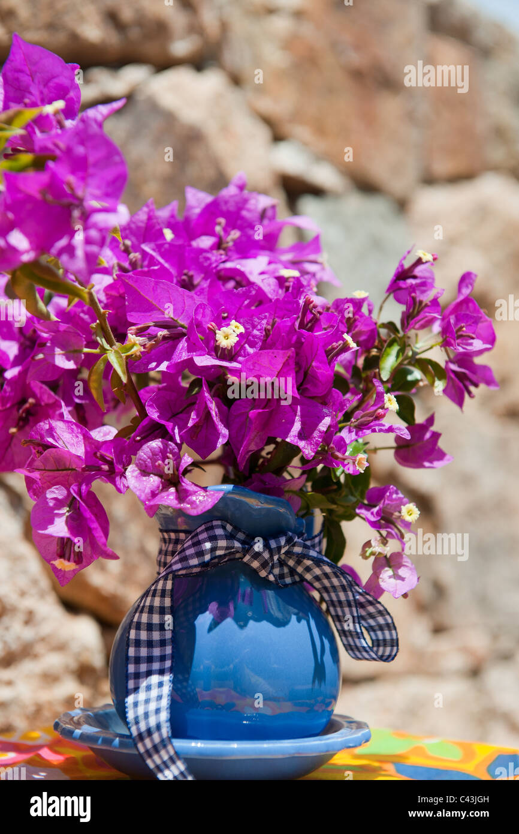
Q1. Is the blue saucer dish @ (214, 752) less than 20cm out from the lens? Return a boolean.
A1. False

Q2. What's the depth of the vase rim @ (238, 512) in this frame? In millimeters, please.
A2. 491

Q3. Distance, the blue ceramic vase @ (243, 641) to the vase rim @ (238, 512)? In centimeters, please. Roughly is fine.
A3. 6

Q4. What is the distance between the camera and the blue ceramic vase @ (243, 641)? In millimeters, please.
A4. 478

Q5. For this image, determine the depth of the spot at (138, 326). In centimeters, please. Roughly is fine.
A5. 48

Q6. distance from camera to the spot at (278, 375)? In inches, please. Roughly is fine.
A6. 18

